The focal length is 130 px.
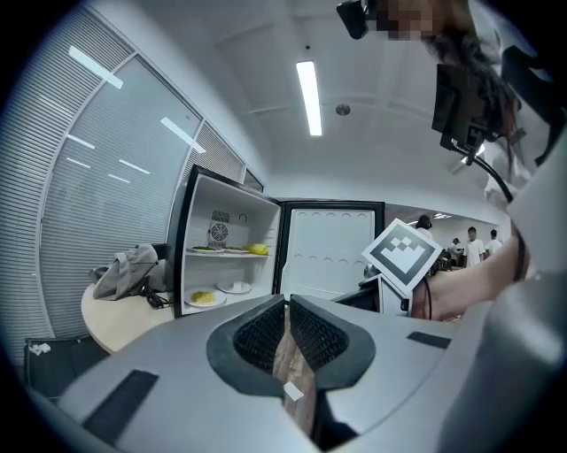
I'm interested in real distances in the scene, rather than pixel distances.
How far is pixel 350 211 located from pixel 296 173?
9.398 feet

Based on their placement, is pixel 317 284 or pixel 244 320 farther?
pixel 317 284

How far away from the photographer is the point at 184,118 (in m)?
1.031

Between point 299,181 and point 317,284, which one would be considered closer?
point 317,284

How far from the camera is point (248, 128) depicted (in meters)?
2.212

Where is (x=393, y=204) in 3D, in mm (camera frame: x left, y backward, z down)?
(-2263, -2318, -472)

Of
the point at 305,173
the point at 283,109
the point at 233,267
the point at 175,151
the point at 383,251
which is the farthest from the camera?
the point at 305,173

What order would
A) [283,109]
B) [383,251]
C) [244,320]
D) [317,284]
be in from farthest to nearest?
[283,109], [317,284], [383,251], [244,320]

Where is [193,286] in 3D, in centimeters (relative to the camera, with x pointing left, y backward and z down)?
(39.8, -49.0, 25.7)

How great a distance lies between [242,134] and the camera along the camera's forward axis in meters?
2.106

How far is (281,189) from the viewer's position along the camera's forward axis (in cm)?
316.2

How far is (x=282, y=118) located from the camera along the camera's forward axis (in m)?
2.293

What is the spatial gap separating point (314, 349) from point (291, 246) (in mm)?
494

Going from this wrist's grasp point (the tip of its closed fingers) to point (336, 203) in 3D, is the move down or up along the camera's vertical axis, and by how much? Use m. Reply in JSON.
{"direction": "up", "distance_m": 0.152}

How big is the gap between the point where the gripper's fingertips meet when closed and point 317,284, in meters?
0.446

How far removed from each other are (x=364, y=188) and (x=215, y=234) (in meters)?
2.904

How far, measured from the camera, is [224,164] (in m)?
1.837

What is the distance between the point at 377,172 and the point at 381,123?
1041 mm

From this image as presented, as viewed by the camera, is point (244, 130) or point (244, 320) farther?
point (244, 130)

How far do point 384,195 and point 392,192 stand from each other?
20.3 centimetres

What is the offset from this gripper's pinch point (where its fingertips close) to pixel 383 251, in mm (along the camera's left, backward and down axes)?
(-98, -14, -27)

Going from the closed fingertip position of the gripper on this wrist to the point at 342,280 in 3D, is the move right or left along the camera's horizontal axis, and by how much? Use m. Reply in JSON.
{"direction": "right", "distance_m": 0.211}

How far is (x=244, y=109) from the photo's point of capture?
1949 millimetres

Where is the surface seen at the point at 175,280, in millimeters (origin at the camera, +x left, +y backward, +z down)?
(297, -292, 147)

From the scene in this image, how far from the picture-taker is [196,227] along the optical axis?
51.8 cm

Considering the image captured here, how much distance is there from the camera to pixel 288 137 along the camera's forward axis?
2847 millimetres

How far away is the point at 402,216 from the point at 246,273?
3.565 metres
